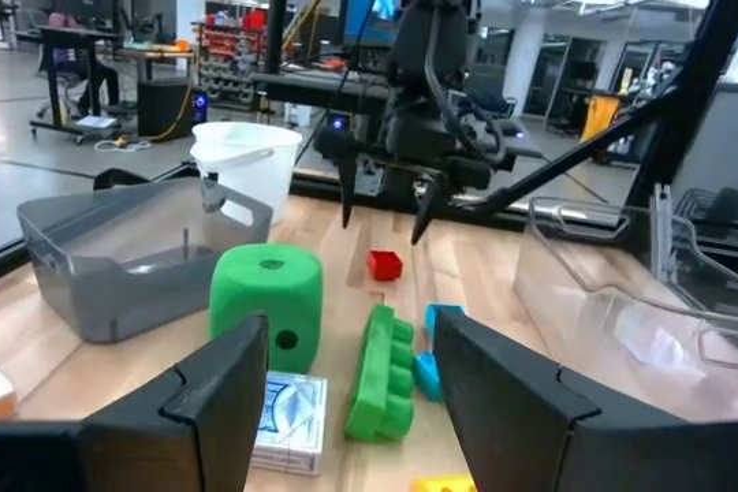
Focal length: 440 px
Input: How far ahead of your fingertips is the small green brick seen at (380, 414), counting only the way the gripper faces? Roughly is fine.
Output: 12 centimetres
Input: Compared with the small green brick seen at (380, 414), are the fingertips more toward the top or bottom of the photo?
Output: Top
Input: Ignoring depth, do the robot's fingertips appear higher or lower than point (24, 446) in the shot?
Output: Higher
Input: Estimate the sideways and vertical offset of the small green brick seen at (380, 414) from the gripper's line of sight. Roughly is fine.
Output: Right 3 centimetres; down 13 centimetres
